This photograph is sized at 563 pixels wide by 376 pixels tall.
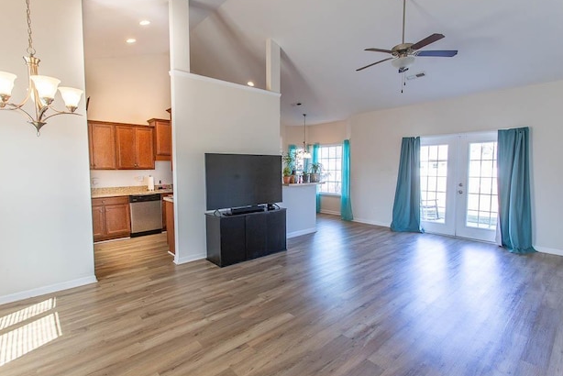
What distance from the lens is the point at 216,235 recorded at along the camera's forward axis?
428 cm

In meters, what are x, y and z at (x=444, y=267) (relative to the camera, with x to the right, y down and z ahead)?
(2.42, 1.18, 4.23)

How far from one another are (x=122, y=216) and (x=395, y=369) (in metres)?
5.58

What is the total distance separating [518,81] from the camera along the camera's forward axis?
4.91 meters

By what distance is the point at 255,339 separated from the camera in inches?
96.7

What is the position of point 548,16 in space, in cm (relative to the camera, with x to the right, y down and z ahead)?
(325, -209, 349)

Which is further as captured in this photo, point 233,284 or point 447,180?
point 447,180

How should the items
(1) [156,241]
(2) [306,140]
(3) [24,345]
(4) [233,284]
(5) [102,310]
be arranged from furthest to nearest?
(2) [306,140]
(1) [156,241]
(4) [233,284]
(5) [102,310]
(3) [24,345]

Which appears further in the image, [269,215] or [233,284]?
[269,215]

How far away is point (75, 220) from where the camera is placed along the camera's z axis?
3.44 meters

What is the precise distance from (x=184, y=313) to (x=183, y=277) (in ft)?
3.22

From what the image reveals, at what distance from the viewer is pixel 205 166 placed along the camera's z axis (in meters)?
4.24

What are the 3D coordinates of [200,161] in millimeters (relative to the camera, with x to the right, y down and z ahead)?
(-1290, -414, 4469)

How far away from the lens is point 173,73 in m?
4.15

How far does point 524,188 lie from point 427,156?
1841 millimetres

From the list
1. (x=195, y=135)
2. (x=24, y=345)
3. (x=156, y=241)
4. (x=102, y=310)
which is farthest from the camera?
(x=156, y=241)

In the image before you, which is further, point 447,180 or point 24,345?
point 447,180

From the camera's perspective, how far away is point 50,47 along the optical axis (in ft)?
10.6

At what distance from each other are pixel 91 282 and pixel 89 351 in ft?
5.03

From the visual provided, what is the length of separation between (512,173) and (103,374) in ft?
21.0

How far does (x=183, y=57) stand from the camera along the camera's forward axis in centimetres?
427

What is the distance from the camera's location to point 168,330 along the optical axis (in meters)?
2.58

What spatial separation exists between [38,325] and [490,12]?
20.1 feet
